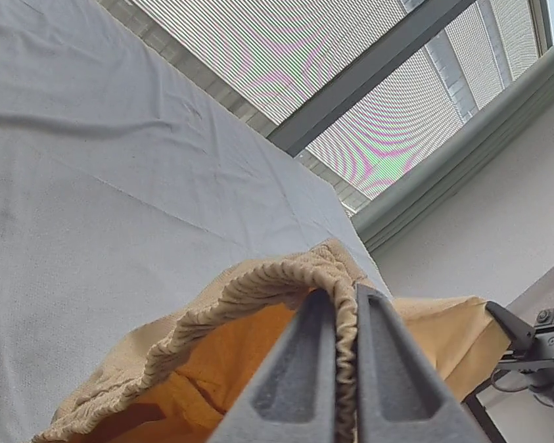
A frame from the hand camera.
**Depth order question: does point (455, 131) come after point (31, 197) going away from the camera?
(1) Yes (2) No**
(1) Yes

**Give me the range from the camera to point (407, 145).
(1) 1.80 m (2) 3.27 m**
(1) 1.80 m

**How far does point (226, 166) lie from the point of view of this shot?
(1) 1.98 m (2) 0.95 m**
(2) 0.95 m

